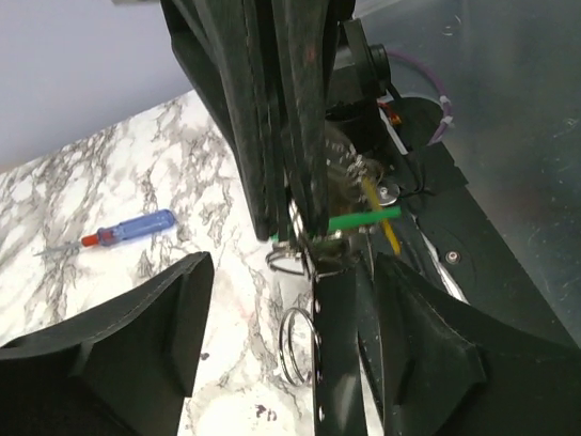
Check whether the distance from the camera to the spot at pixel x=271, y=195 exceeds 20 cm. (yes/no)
no
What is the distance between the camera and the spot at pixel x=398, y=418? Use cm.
11.4
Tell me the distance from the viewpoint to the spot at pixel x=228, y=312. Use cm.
41.8
